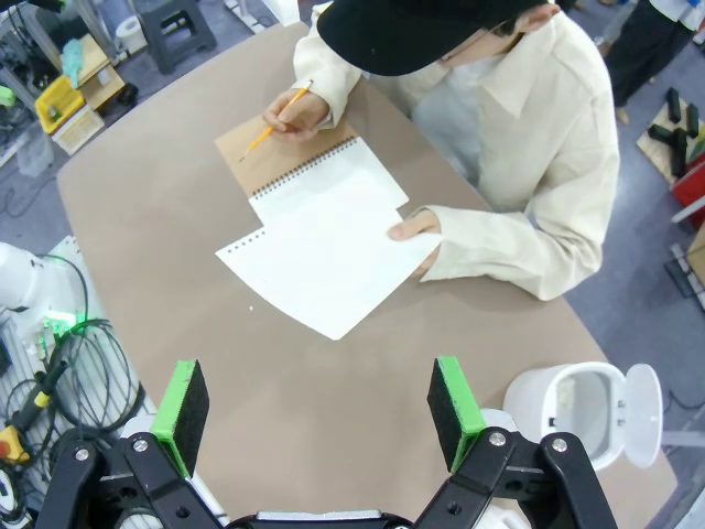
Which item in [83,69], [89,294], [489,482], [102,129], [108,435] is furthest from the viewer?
[102,129]

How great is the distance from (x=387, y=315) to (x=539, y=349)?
23.5cm

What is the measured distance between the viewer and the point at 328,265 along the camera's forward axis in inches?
22.60

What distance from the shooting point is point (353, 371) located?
53.5cm

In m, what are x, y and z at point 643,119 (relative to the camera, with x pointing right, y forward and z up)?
(1.659, 1.735, 0.881)

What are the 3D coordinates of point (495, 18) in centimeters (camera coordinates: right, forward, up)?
(12.5, 28.8, 22.6)

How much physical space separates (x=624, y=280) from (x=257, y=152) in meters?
1.619

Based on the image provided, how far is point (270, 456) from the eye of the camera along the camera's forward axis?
50.4 centimetres

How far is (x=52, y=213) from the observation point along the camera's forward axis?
1544mm

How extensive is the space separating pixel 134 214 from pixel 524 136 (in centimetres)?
61.8

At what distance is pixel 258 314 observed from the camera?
21.90 inches

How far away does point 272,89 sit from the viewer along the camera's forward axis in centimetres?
65.9

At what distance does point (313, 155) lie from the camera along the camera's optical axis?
0.620 m

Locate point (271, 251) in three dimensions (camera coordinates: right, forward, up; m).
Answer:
(-0.122, 0.580, 0.032)

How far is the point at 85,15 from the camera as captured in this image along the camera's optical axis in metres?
1.432

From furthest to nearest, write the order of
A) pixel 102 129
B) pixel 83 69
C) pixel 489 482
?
1. pixel 102 129
2. pixel 83 69
3. pixel 489 482

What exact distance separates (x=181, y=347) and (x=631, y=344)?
5.550 feet

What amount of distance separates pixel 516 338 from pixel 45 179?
2.203 metres

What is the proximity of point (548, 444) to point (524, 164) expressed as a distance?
20.44 inches

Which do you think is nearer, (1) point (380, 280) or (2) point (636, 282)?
(1) point (380, 280)

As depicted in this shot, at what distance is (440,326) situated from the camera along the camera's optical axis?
551mm

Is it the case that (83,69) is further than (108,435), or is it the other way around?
(83,69)

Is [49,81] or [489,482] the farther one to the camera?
[49,81]
